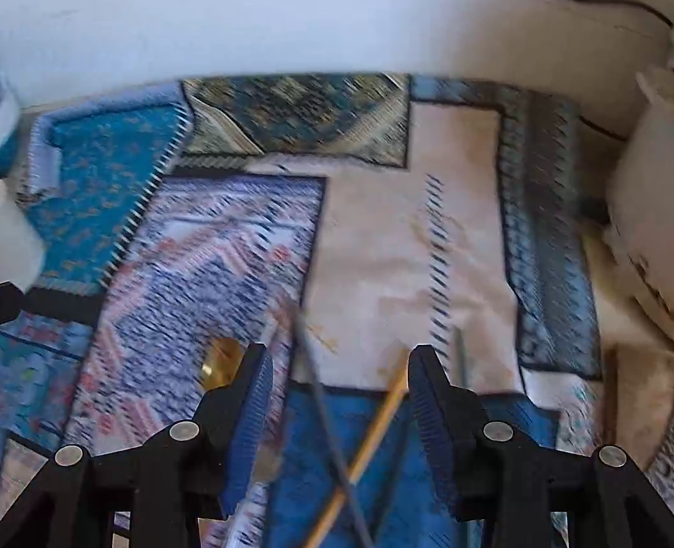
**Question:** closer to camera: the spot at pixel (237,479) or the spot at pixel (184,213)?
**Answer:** spot at pixel (237,479)

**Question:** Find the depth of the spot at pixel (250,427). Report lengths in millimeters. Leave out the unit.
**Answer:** 90

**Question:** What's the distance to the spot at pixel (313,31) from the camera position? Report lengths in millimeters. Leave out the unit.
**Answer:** 321

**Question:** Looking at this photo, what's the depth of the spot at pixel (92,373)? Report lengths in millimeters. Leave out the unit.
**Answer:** 265

